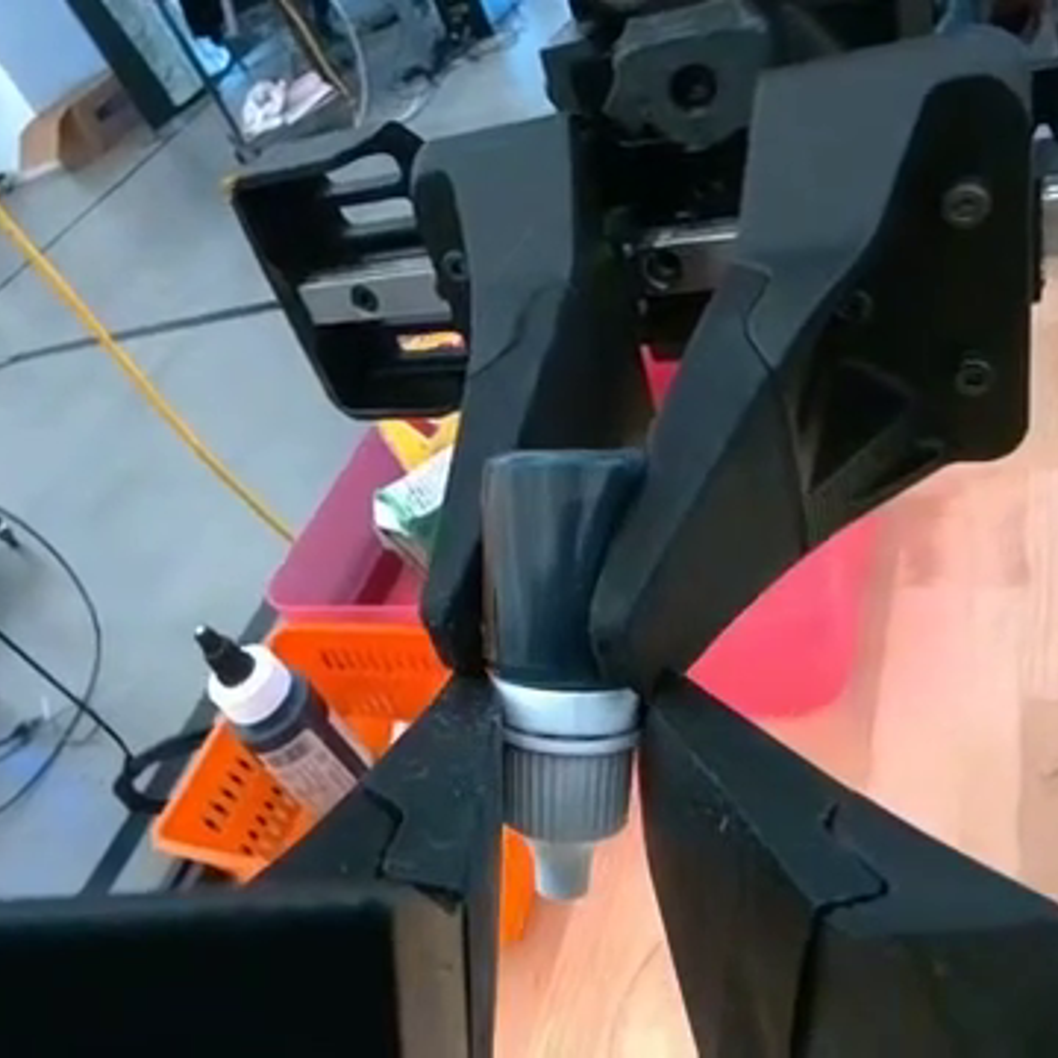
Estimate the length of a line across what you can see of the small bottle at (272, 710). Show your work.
Actual span ≈ 3.1 cm
Opposite edges: (242, 738), (305, 680)
Apparent span = √((305 - 242)² + (738 - 680)²) = 86 px
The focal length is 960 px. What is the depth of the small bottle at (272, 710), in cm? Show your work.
Depth = focal length · actual span / apparent span = 960 · 3.1 / 86 = 34.6 cm
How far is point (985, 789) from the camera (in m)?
0.31
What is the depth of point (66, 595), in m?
2.41
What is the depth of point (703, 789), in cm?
7.9
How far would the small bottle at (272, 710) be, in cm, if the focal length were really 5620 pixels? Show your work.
Depth = focal length · actual span / apparent span = 5620 · 3.1 / 86 = 202.6 cm
